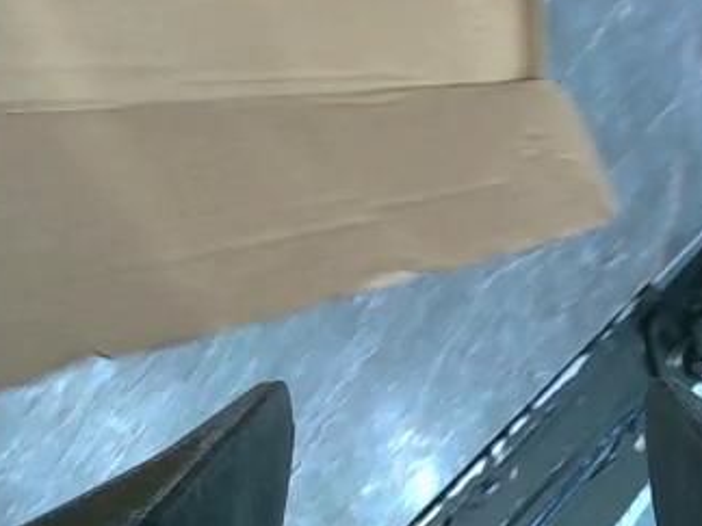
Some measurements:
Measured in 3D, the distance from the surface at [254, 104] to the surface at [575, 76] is 24.0 cm.
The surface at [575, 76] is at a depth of 41.7 cm.
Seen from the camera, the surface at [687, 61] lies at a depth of 48.8 cm.
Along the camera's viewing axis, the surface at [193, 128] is 21.4 cm out.
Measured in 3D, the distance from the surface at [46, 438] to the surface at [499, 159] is 16.7 cm.
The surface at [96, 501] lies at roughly 9.8 cm from the camera.
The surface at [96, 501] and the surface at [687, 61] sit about 47.7 cm from each other.
